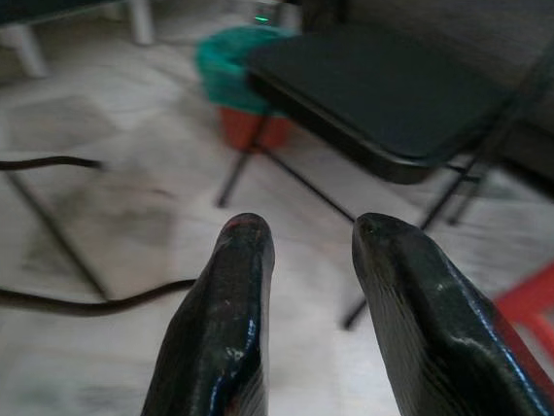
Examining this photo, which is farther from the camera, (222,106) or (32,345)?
(222,106)

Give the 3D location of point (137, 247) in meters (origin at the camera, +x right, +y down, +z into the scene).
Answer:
(-0.303, 0.086, 0.857)

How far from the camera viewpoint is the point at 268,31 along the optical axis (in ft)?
3.346

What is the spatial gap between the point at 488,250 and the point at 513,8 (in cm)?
54.1

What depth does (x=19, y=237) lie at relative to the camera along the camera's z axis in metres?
0.849

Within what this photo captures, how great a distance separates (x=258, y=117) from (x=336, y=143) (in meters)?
0.353

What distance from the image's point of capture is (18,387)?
30.43 inches

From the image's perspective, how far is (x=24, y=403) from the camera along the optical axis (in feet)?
2.503

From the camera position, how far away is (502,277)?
2.974 feet

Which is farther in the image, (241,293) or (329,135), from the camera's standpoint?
(329,135)

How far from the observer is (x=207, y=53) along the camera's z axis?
0.921 m

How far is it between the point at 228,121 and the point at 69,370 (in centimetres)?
66.1

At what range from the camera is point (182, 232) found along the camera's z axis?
0.893m

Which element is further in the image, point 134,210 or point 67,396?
point 134,210

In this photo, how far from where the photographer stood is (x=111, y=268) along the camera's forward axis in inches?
32.30

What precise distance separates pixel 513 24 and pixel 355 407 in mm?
862

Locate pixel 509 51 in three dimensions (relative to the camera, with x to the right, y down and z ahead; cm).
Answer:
(52.6, -35.5, 89.3)

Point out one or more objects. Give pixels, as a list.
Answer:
- black folding chair [388,93]
